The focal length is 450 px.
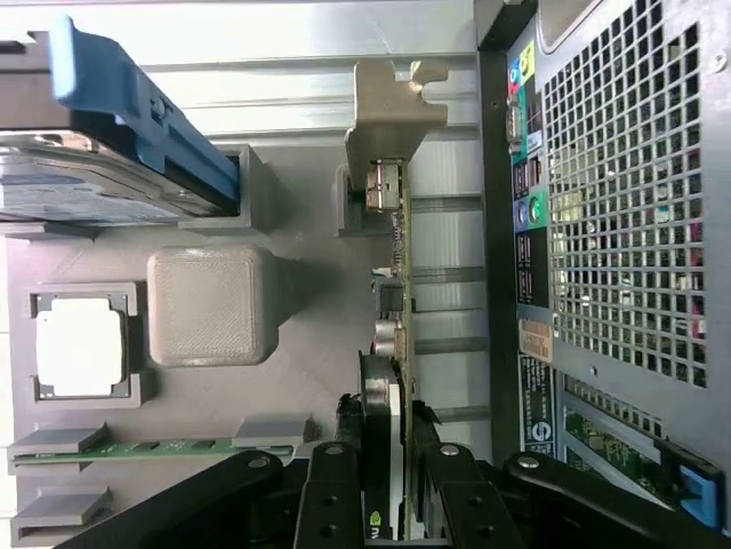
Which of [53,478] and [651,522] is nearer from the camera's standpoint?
[651,522]

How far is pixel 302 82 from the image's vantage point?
0.252 meters

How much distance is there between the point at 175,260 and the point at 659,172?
0.135 meters

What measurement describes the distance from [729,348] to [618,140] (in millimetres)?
75

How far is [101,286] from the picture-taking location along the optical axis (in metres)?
0.234

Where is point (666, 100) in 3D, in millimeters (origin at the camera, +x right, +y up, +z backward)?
(84, 50, -124)

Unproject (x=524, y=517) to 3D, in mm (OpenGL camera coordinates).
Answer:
(34, -51, -95)

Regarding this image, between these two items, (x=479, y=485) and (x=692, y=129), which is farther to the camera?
(x=692, y=129)

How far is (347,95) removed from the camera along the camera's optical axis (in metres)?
0.253

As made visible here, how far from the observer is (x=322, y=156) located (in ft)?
0.821

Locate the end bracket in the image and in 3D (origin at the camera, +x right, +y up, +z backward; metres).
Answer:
(390, 116), at (0.006, 0.041, -0.112)

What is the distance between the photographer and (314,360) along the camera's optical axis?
0.252 m

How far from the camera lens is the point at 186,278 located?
0.107m

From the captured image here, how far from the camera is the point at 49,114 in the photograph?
3.70 inches

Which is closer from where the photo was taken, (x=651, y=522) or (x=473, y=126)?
(x=651, y=522)

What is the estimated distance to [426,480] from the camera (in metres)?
0.101

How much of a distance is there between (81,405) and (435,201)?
21.9cm

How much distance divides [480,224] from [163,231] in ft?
0.574
